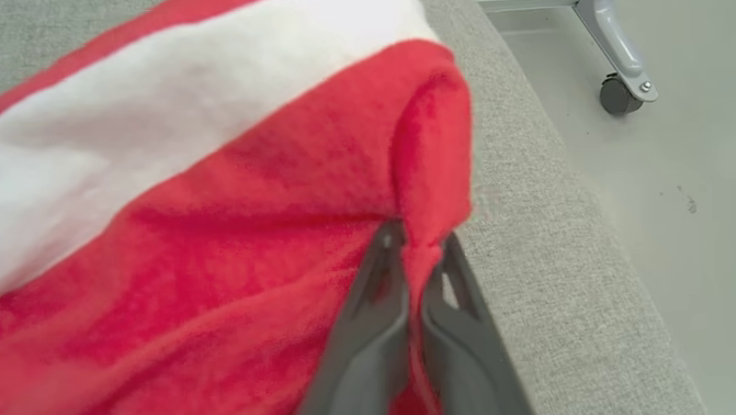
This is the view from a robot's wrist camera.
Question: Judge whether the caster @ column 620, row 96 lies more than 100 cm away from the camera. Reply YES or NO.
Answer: NO.

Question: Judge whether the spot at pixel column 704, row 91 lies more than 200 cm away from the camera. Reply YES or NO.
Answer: NO.

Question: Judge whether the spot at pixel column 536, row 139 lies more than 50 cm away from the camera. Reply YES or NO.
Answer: NO.

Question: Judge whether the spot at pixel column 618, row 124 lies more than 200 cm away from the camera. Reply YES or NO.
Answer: NO.

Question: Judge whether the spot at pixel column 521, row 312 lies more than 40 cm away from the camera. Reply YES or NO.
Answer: NO.

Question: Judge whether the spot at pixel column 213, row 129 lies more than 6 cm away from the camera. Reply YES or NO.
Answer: YES.

